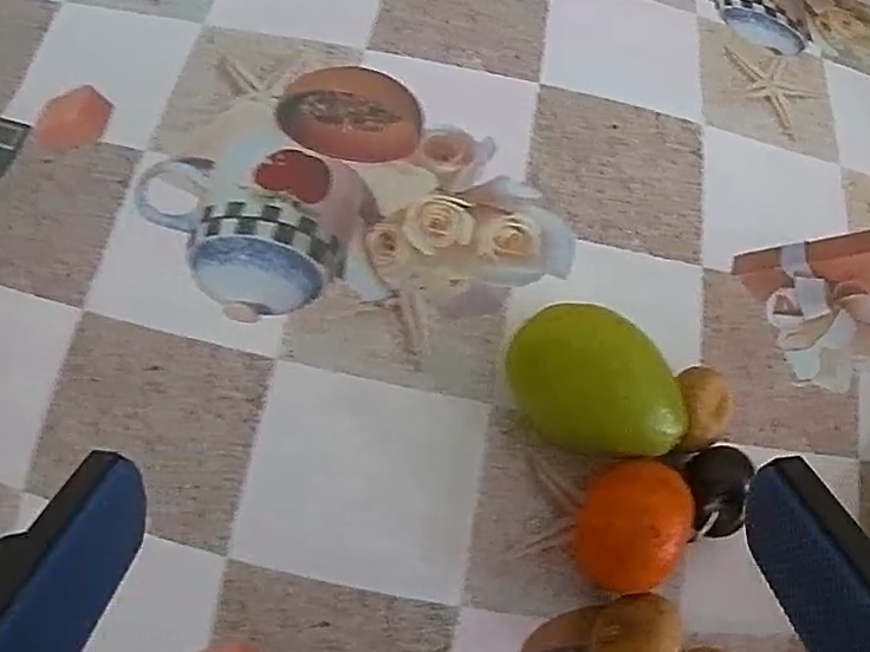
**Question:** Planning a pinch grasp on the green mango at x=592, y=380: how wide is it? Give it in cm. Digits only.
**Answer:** 4.9

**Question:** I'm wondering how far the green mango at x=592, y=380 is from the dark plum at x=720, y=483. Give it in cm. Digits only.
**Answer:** 5.0

